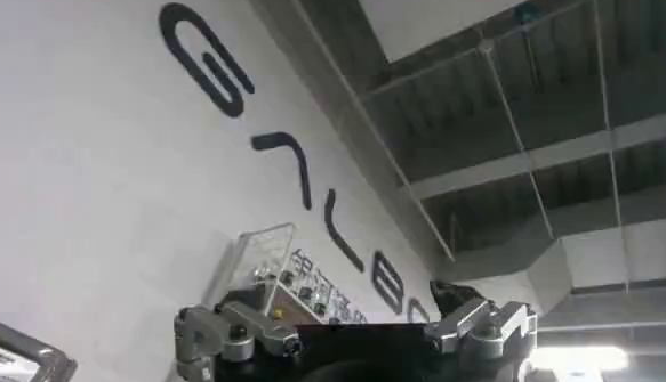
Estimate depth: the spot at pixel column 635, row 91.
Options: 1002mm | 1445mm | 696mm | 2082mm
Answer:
2082mm
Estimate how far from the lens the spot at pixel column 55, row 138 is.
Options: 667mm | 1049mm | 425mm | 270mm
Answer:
1049mm
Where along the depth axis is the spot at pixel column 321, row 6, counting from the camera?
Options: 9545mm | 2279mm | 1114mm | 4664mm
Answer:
2279mm
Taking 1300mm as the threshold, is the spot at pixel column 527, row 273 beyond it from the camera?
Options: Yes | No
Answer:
Yes
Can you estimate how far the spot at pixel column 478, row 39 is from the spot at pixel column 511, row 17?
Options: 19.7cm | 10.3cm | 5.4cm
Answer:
19.7cm
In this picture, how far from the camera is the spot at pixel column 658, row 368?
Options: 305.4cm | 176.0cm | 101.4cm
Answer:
305.4cm
